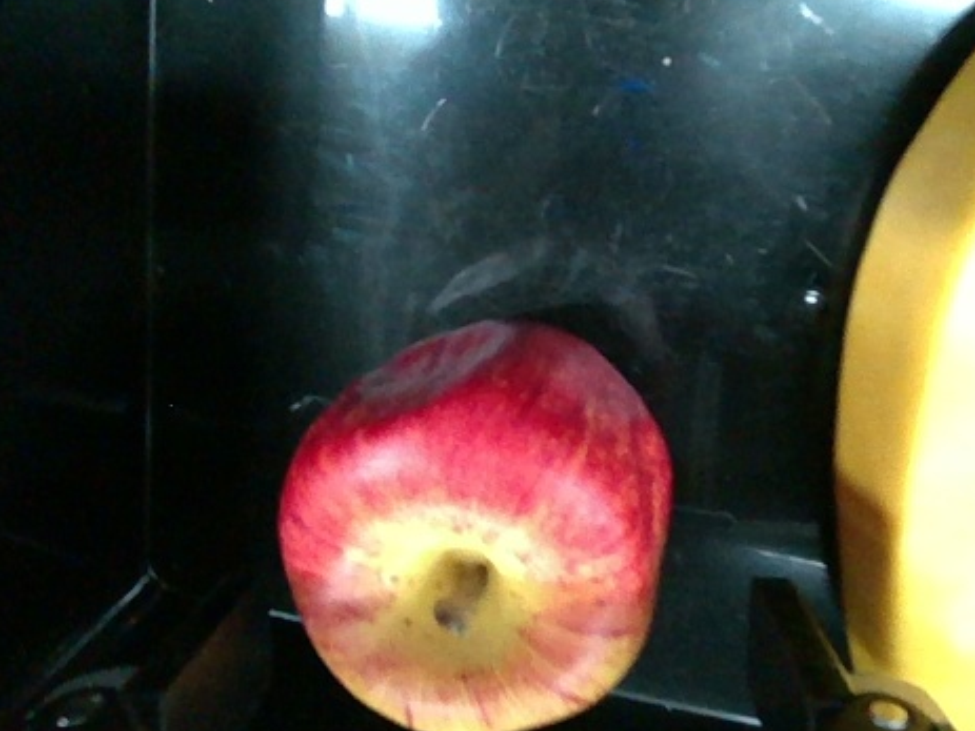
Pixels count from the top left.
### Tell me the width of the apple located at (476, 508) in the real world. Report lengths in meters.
about 0.069 m

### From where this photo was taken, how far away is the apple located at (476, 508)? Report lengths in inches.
about 4.8 in

